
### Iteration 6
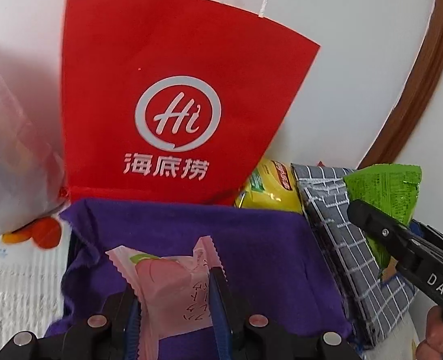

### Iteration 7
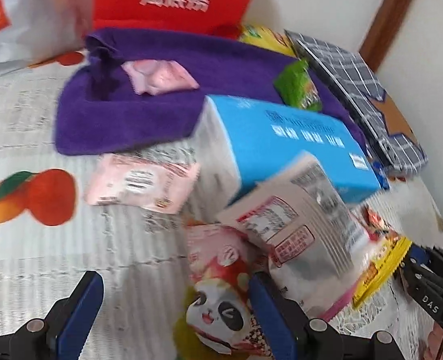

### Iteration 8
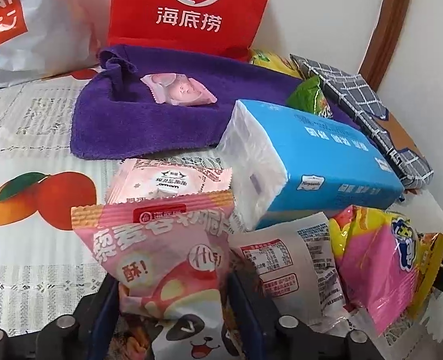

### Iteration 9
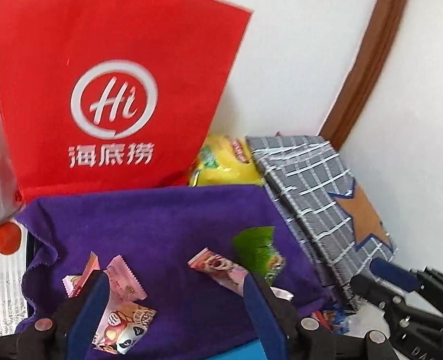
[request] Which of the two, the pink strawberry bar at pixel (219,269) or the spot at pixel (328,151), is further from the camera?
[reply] The spot at pixel (328,151).
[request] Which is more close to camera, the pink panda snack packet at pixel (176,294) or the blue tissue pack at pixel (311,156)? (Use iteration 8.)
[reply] The pink panda snack packet.
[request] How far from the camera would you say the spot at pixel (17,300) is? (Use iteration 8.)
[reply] 8.2 cm.
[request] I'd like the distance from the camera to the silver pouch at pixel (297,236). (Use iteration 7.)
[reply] 10.7 cm.
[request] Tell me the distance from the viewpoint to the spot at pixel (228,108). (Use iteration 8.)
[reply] 29.5 cm.
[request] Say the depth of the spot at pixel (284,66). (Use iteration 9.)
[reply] 45.2 cm.
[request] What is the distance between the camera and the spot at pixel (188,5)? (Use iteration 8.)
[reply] 29.9 cm.
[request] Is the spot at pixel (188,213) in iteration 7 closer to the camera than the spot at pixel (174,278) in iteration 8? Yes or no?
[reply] No.
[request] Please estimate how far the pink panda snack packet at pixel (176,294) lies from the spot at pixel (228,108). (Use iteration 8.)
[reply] 24.8 cm.
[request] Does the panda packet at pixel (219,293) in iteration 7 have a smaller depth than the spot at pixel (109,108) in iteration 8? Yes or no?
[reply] Yes.
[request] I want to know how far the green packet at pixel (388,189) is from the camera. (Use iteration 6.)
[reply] 16.1 cm.
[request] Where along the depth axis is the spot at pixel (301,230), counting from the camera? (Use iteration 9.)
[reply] 36.2 cm.
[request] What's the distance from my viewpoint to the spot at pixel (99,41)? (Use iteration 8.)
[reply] 32.5 cm.
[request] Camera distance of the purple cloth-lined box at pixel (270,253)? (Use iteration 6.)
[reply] 34.6 cm.
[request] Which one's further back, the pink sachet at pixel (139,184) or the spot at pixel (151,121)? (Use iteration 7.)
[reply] The spot at pixel (151,121).
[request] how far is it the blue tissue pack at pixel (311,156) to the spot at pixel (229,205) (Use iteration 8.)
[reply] 6.5 cm.
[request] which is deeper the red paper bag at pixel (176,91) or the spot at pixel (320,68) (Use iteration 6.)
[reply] The spot at pixel (320,68).
